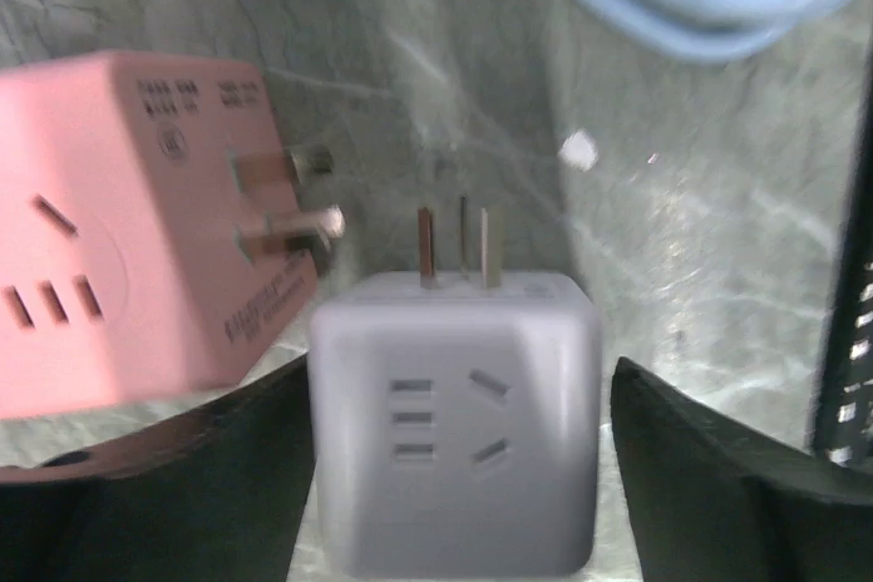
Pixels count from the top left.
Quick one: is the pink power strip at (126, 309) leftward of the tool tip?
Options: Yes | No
Yes
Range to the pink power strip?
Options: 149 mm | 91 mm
91 mm
